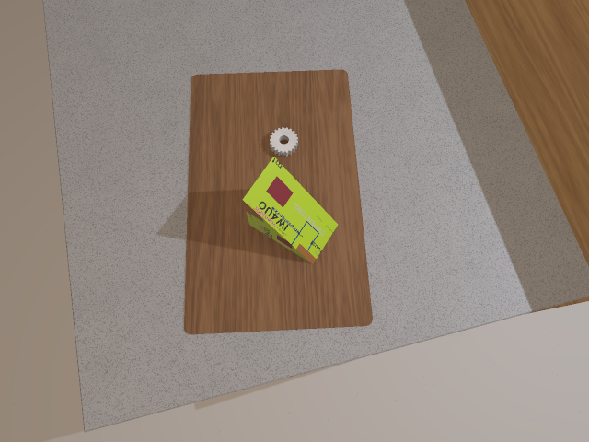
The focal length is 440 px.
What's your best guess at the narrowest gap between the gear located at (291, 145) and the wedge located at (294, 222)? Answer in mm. 61 mm
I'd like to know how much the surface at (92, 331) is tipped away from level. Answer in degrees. 0 degrees
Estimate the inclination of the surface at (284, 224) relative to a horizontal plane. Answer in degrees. 44 degrees
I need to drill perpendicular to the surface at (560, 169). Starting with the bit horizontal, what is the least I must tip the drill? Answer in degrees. 0 degrees
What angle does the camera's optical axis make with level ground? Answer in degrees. 72 degrees
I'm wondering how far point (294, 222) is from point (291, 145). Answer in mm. 162 mm
